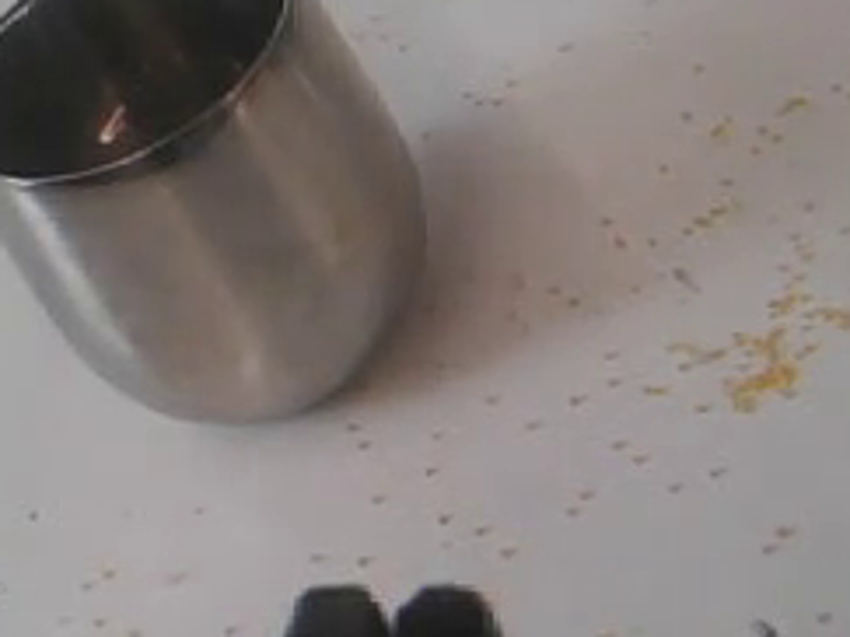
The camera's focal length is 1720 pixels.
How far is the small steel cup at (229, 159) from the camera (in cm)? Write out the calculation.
Real span: about 6.8 cm
Edges: (35, 285), (362, 75)
Apparent span = sqrt((362 - 35)^2 + (285 - 75)^2) = 389 px
Depth = focal length * real span / apparent span = 1720 * 6.8 / 389 = 30.1 cm
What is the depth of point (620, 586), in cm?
27.6
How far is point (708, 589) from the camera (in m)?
0.27
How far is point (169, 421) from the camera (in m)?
0.34
